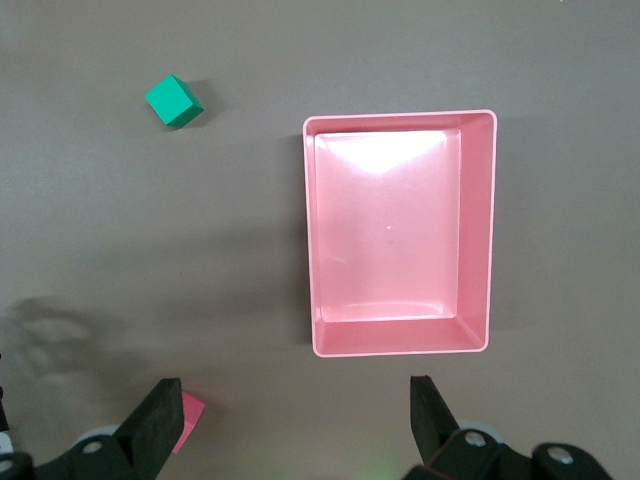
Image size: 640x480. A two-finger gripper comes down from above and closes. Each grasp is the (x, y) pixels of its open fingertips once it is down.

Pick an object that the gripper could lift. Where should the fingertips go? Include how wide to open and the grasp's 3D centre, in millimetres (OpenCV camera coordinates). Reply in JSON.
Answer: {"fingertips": [[151, 111], [204, 96]], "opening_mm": 81, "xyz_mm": [-206, -196, 550]}

